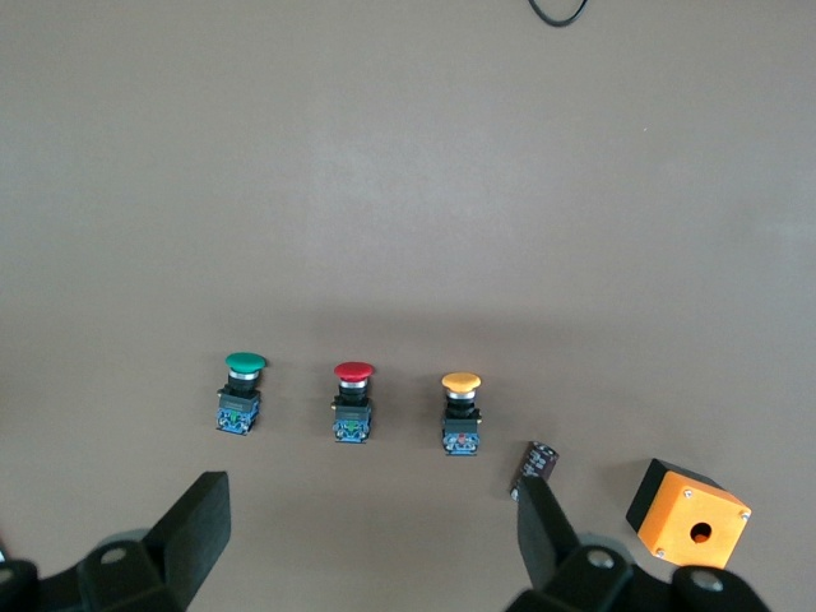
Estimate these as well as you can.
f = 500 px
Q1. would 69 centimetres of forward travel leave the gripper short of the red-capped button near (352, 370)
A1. No

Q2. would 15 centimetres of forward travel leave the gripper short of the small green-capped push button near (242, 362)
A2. Yes

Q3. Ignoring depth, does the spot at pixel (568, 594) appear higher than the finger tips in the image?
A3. No.

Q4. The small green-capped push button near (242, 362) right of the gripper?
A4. No

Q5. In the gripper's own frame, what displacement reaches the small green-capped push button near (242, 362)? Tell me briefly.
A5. Go 15.5 centimetres left, 3.3 centimetres down and 33.0 centimetres forward.

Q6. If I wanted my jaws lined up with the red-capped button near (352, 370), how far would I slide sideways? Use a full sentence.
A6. Measured left/right from the fingertips, the red-capped button near (352, 370) sits 4.5 centimetres left.

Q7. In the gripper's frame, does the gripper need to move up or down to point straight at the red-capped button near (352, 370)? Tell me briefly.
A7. Move down.

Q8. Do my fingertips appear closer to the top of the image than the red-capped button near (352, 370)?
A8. No.

